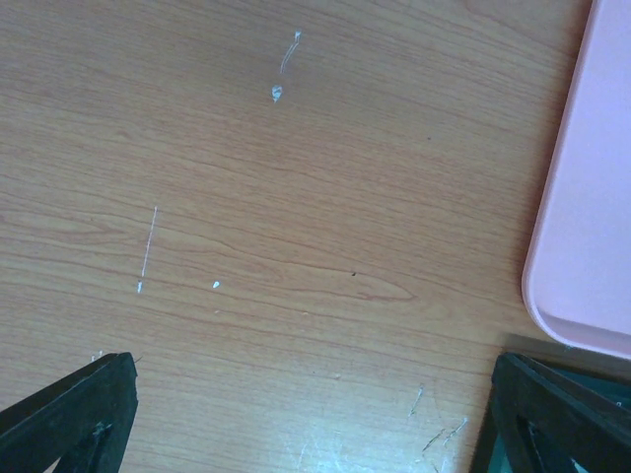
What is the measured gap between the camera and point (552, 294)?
217 mm

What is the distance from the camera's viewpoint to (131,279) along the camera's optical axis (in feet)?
0.66

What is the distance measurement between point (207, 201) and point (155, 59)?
0.08 m

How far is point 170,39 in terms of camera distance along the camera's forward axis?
199mm

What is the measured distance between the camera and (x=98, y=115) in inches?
7.77

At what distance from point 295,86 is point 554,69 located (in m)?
0.15

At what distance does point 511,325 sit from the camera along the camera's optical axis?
0.716ft

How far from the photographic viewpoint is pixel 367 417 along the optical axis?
0.701 ft

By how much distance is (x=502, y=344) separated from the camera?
0.22m

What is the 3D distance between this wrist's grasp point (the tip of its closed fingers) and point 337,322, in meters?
0.12

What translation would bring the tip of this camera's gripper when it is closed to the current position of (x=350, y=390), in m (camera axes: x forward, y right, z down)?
(0.117, 0.021, 0.050)

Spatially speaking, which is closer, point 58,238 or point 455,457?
point 58,238

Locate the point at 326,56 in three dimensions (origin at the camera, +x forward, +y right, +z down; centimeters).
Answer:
(20.5, 0.8, -9.7)

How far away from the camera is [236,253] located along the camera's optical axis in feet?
0.67

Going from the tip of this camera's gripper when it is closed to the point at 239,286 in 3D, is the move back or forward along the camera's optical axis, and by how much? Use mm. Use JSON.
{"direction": "forward", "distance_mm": 111}

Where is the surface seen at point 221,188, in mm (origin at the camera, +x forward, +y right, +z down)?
(203, -48, -26)

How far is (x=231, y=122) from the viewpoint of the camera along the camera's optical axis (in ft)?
0.67

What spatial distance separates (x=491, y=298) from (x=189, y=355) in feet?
0.56

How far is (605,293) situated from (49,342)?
0.31 m

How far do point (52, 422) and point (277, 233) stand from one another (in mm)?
147

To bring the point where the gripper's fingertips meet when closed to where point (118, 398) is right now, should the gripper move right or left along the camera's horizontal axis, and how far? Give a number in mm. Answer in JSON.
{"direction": "left", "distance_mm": 44}

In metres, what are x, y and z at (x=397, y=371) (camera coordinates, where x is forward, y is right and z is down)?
(0.214, 0.048, 0.074)

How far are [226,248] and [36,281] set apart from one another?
99 mm
